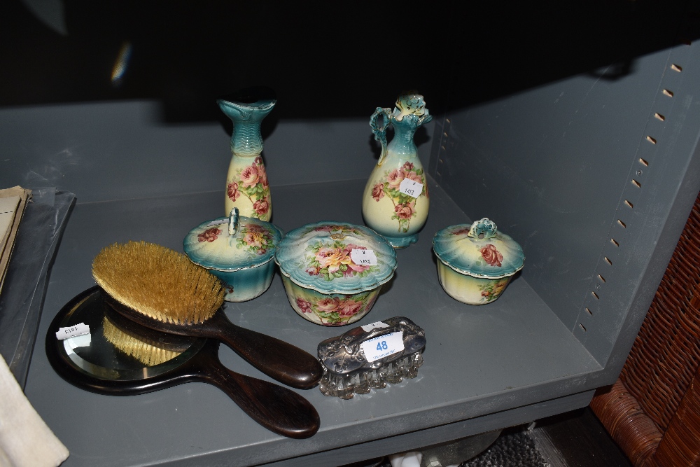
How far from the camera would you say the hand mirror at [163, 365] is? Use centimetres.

67.6 centimetres from the camera.

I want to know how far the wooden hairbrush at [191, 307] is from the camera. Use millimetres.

The wooden hairbrush at [191, 307] sits about 693 millimetres away.

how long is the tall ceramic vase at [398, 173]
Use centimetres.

16.4 centimetres, roughly.

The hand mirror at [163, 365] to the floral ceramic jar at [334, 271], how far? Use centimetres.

The distance is about 17.6 centimetres.

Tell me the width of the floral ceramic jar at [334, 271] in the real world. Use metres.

0.109 metres, roughly.

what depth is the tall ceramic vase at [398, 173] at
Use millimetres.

Looks like 816 millimetres.

